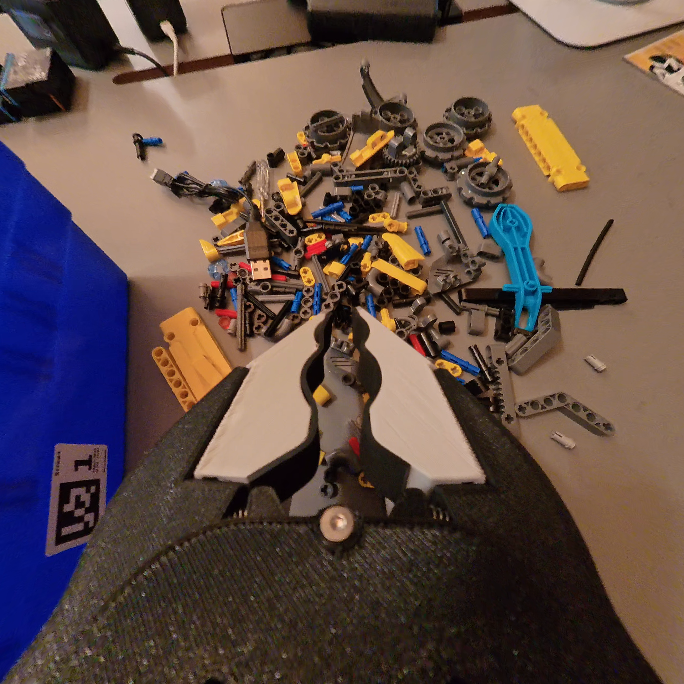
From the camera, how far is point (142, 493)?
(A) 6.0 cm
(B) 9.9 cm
A
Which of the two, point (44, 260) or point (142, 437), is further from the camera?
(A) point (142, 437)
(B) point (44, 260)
A
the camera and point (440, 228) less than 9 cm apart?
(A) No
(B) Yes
A
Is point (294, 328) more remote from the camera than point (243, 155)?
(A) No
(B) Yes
A
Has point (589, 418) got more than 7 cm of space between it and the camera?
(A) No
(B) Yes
B
